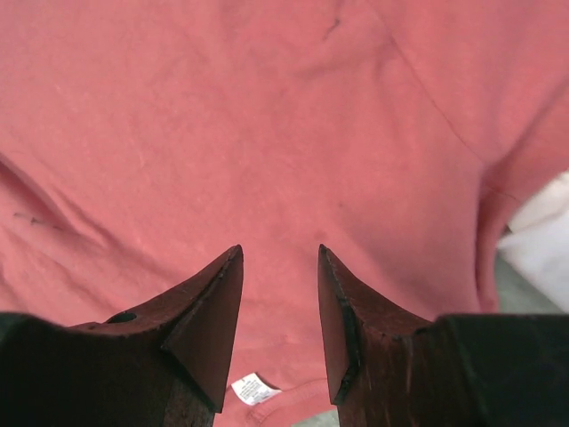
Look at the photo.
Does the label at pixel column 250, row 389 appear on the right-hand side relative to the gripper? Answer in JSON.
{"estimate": false}
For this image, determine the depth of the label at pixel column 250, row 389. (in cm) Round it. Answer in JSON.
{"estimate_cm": 27}
